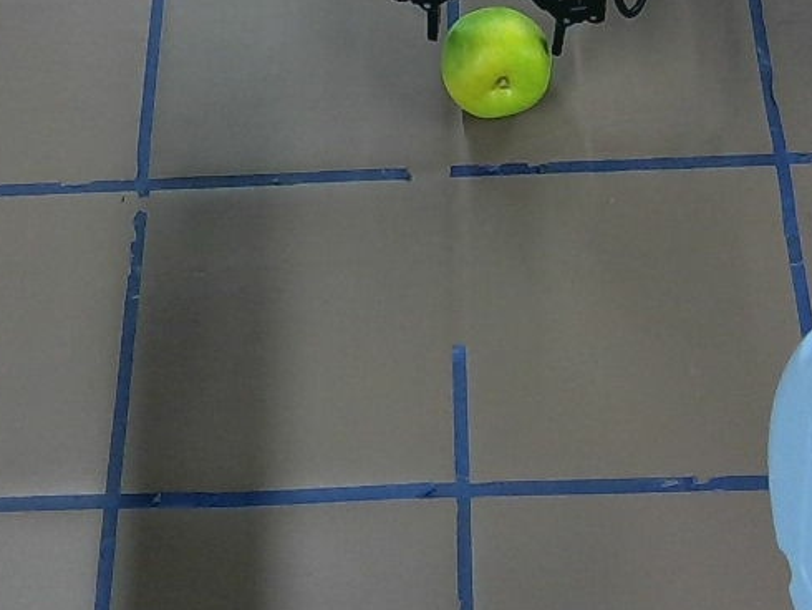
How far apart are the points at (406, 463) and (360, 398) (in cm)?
5.5
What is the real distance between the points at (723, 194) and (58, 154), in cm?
51.3
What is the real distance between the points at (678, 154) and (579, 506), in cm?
27.4
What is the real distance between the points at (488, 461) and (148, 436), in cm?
23.8
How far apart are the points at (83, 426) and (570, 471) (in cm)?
34.3
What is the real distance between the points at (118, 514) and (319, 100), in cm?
34.2
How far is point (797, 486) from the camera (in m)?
0.311
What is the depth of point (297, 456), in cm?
79.8
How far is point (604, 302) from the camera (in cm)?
83.5
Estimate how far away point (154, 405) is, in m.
0.824
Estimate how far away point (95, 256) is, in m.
0.871
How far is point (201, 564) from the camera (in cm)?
77.3
